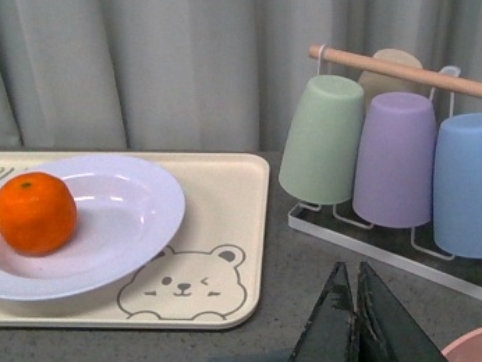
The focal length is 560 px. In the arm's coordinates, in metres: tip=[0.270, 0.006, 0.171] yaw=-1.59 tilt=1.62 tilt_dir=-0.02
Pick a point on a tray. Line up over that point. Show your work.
Tray: pixel (222, 291)
Where the gripper would land: below the image
Error right in the image ≈ -0.079 m
Error up in the image ≈ 0.314 m
Image right, in the arm's axes = (cos(yaw), sin(yaw)) = (cos(-1.59), sin(-1.59)) = (-0.019, -1.000)
Image up, in the arm's axes = (-sin(yaw), cos(yaw)) = (1.000, -0.019)
Move = error right * image right + error up * image up = -0.079 * (-0.019, -1.000) + 0.314 * (1.000, -0.019) = (0.316, 0.073) m
Goal = tip + move = (0.270, 0.006) + (0.316, 0.073) = (0.586, 0.079) m
Distance to move = sqrt(0.316^2 + 0.073^2) = 0.324 m
Already lined up (within 0.02 m)? 0.324 >= 0.02, so no
